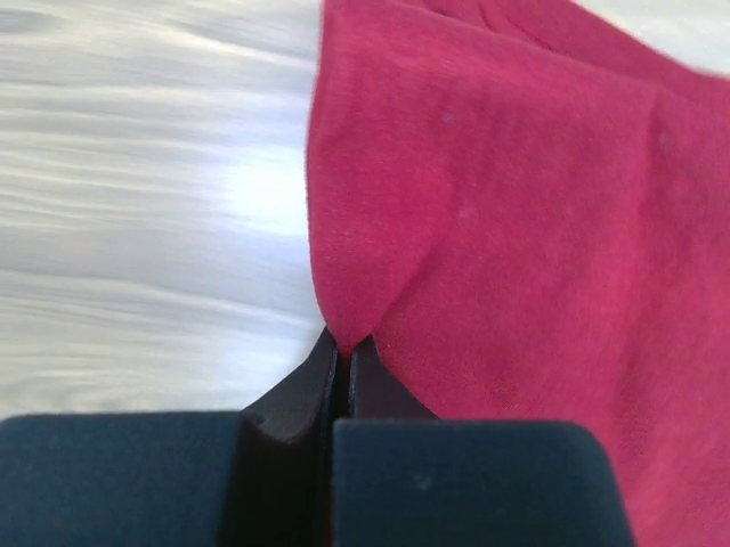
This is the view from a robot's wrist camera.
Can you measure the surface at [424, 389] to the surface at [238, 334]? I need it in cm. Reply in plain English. 8.3 centimetres or so.
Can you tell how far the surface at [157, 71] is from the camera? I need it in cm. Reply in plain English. Roughly 17.5 centimetres.
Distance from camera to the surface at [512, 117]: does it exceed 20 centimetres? No
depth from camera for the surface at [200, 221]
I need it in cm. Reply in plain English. It's roughly 18.6 centimetres from the lens.
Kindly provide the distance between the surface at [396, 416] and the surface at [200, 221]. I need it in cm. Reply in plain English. That's roughly 14.1 centimetres.
